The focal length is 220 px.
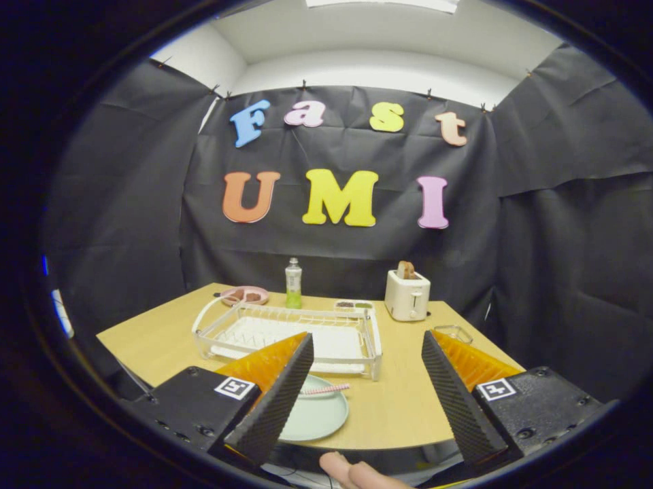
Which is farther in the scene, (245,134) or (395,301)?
(245,134)

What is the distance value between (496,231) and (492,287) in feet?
1.192

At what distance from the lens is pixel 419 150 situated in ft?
3.205

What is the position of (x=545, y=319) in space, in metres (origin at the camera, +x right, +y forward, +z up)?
(0.832, 0.469, -0.346)

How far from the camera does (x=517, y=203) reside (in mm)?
742

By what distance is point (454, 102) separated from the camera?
3.014 ft

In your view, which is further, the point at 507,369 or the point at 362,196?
the point at 362,196

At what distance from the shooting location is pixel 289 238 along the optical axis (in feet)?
3.451

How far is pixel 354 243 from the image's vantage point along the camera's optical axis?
1023 millimetres

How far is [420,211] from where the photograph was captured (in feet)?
3.243

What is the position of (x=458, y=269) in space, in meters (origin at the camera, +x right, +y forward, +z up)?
(0.667, 0.972, -0.147)

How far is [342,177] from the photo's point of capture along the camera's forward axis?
1.026m

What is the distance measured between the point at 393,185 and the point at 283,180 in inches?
21.61

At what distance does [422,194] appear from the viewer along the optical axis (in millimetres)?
988

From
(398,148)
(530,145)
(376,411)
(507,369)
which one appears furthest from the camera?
(398,148)

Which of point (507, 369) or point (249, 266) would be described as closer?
point (507, 369)

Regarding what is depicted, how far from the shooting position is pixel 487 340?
447 millimetres

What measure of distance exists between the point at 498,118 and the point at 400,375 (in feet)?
5.050

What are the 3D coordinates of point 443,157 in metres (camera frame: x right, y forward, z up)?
(0.600, 0.965, 0.548)

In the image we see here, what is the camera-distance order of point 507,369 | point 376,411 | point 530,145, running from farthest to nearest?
point 530,145
point 376,411
point 507,369

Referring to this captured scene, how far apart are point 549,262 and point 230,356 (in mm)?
1121

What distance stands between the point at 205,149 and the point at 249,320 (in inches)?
46.23

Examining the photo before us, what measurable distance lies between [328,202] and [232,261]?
0.603m
